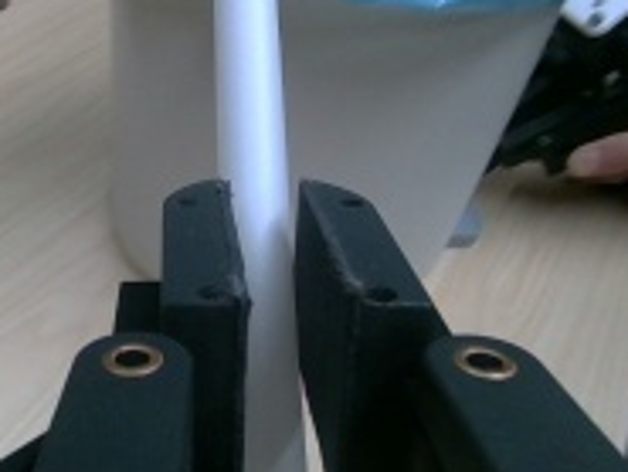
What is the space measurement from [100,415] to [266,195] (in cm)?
6.1

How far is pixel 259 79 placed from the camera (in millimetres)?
130

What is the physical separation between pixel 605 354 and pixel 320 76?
0.224 m

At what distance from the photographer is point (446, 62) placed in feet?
0.928

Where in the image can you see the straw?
(249,127)

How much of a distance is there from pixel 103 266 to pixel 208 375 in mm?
308

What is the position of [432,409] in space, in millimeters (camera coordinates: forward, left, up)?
(73, -11, -16)

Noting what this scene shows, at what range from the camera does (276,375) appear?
0.100 m

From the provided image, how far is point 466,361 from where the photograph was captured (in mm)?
77

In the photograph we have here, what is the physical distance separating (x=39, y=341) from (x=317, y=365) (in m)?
0.271

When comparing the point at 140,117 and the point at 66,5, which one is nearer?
the point at 140,117

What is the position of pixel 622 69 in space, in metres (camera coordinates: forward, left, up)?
(0.428, -0.166, 0.092)

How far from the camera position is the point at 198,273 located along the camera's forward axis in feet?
0.274

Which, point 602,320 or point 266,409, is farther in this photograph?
point 602,320

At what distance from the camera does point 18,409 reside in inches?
11.89

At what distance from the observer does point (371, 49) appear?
0.270 meters

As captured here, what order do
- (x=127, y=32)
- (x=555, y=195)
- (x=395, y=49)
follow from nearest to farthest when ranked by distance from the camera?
(x=395, y=49) → (x=127, y=32) → (x=555, y=195)

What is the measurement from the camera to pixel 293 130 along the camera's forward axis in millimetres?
298
